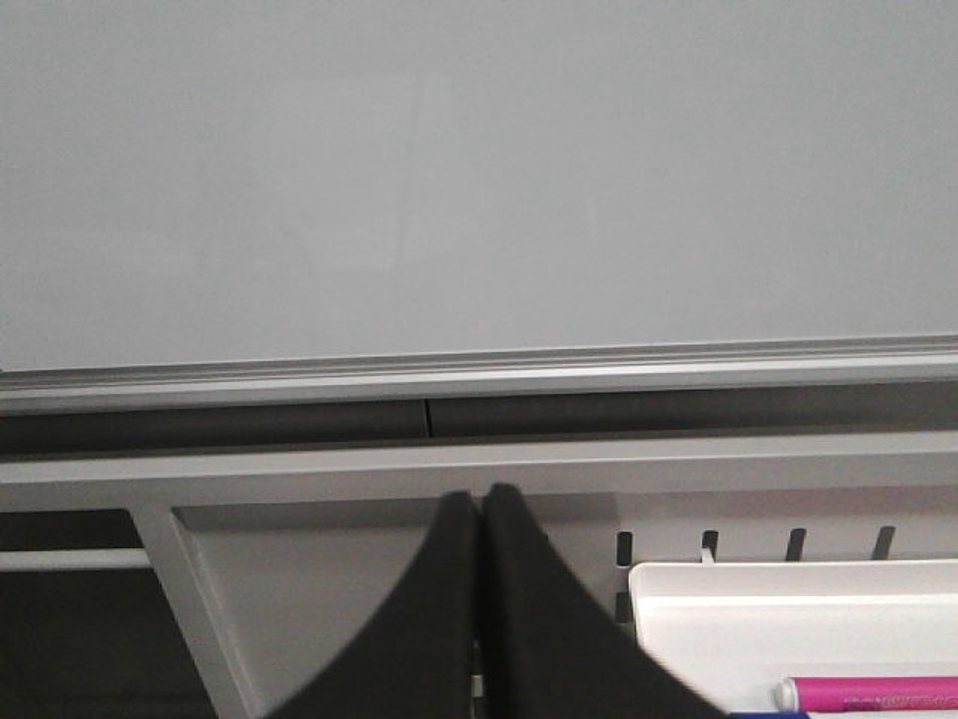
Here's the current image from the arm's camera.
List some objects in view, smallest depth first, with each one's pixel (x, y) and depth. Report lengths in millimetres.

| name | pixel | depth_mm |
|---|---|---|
| pink marker | [794, 694] | 315 |
| white plastic tray | [729, 631] | 344 |

